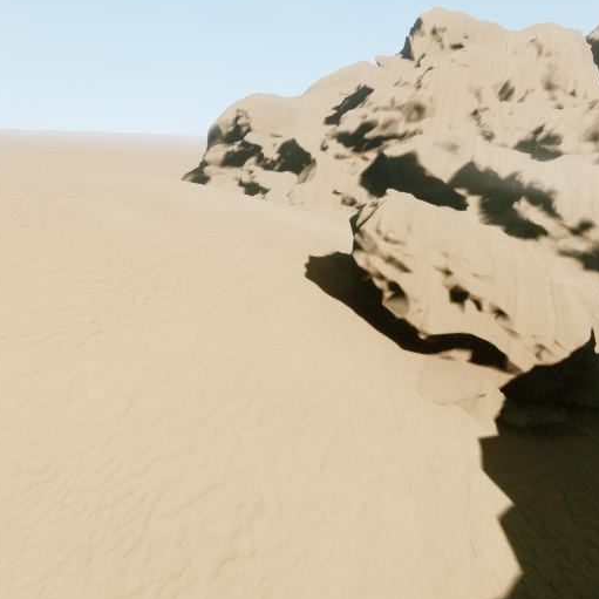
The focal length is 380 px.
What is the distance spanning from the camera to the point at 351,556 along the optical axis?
615 cm

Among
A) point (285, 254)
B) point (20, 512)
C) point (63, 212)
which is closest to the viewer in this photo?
point (20, 512)

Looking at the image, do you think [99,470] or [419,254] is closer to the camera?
[99,470]

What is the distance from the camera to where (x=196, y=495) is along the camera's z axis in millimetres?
6246

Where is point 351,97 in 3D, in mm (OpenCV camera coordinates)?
(8274, -32437, 63350)

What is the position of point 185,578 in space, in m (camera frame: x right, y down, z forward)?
(-1.66, 4.07, 5.17)

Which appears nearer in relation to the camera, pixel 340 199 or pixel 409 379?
pixel 409 379

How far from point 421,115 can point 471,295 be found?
140 feet

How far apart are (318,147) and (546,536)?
54566 mm

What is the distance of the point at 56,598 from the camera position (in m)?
4.62

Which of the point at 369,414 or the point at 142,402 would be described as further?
the point at 369,414

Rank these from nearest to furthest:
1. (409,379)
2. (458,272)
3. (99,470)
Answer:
(99,470) → (409,379) → (458,272)

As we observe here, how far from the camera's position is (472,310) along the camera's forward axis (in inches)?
499

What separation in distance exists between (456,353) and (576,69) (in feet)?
182

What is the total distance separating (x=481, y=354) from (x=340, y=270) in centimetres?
807

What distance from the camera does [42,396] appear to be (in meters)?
7.03

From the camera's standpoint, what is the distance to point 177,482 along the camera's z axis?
20.8ft

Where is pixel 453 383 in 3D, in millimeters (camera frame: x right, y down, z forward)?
(4706, 2626, 11477)

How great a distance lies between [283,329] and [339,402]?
10.1 ft

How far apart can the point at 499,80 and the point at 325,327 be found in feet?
166

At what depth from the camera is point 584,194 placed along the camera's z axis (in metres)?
28.3

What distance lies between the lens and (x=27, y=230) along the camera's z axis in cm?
1276

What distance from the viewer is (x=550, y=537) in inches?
307
